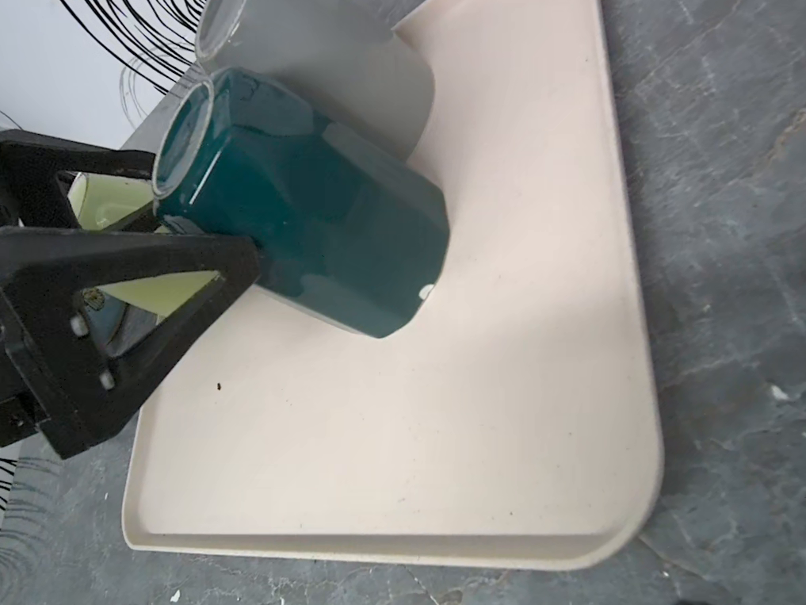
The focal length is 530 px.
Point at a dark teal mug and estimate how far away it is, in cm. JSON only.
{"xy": [270, 174], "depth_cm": 19.7}
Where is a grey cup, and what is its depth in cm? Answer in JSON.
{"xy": [280, 24], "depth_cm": 23.2}
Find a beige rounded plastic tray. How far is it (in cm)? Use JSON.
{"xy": [460, 441], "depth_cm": 21.7}
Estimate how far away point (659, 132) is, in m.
0.20
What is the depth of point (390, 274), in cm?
23.6
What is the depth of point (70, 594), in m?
0.45
